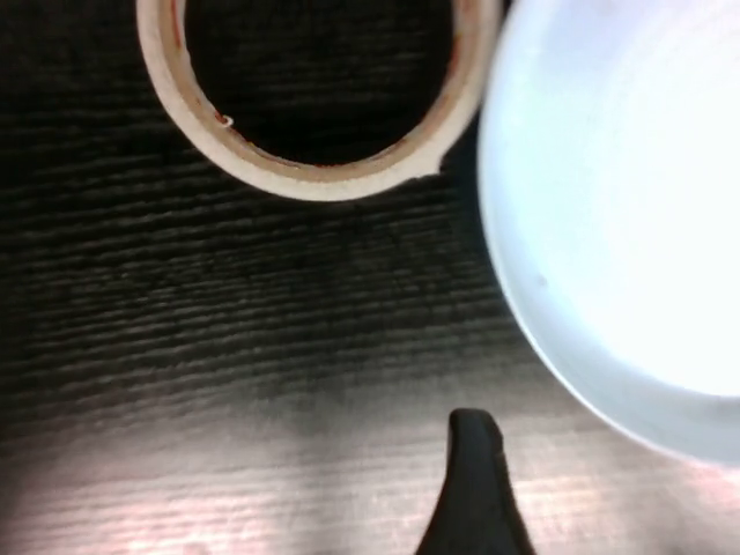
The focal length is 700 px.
Estimate the distance that separates the spot at (305, 234) and the spot at (228, 230). Answer in m. No need to be exact. Answer: 0.02 metres
Compute the depth of the spot at (134, 19) in camera coordinates. Answer in m. No need to be exact. Answer: 0.19 metres
What is the distance between the camera and the spot at (305, 234)? Answer in m. No need to be exact. Answer: 0.20 metres
Depth estimate for the spot at (161, 439), please. Answer in m. No need to be exact. Answer: 0.22 metres
